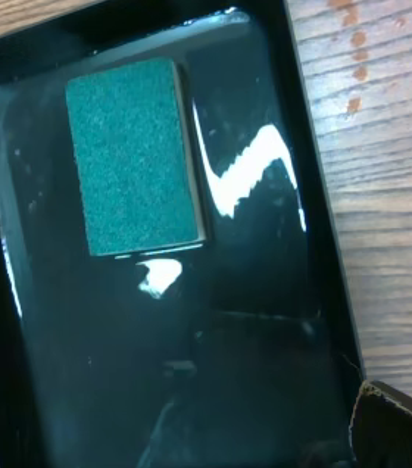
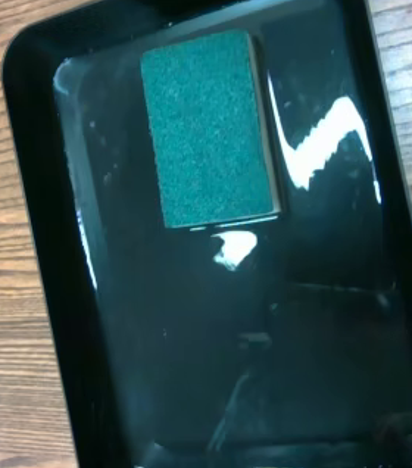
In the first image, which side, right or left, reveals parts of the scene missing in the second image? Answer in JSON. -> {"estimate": "right"}
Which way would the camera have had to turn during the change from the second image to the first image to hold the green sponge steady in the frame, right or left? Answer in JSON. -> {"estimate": "left"}
